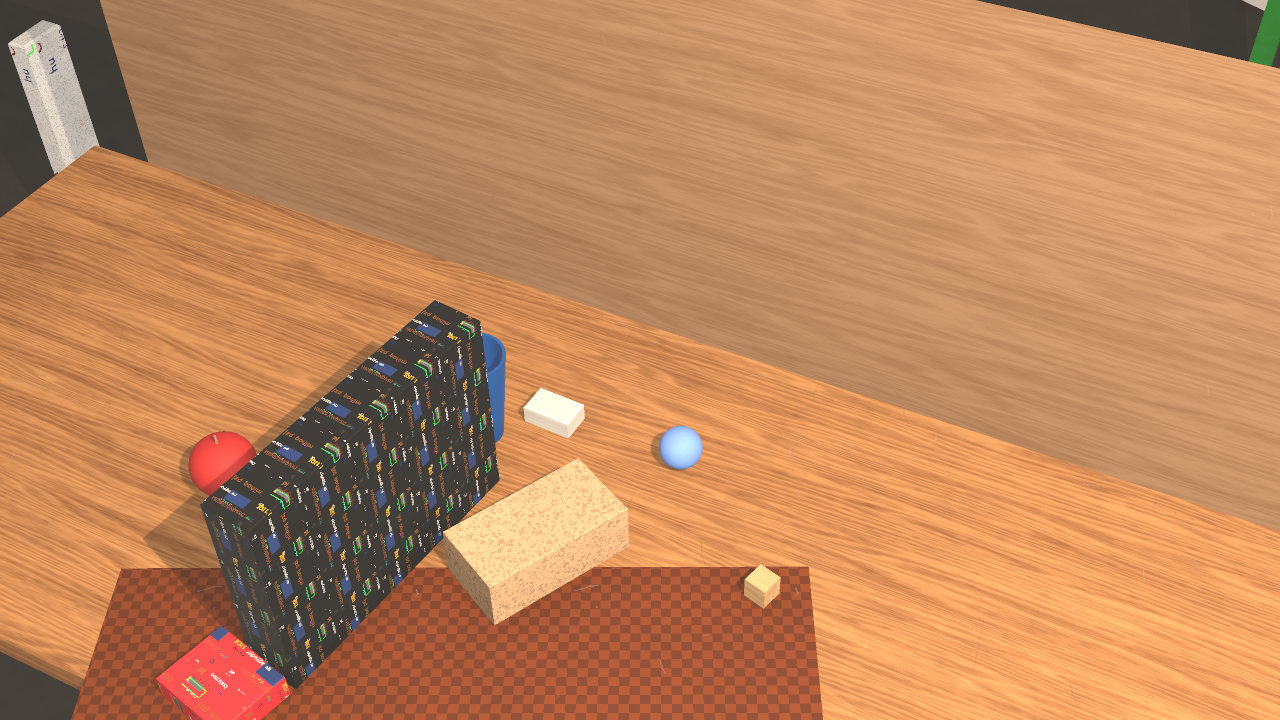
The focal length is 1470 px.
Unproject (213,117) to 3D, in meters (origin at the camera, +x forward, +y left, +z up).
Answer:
(1.854, 0.538, 0.306)

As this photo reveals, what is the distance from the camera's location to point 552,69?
154.4cm

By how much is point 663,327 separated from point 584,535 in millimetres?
451

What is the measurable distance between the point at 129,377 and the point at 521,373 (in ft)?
1.36

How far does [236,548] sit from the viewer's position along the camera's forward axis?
3.788ft

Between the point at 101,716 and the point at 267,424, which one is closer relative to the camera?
the point at 101,716

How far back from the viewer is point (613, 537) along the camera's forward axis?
1.35 metres

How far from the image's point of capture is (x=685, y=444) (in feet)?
4.66

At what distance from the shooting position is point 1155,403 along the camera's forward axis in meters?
1.46

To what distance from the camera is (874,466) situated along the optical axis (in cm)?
144.7

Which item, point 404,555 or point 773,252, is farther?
point 773,252

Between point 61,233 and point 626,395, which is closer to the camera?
point 626,395

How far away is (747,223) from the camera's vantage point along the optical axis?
155.6 centimetres

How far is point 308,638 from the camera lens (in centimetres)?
125.3

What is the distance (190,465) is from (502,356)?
0.31 meters

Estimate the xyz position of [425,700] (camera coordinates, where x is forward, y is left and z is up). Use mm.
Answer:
(1259, 184, -292)

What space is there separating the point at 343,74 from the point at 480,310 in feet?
1.08
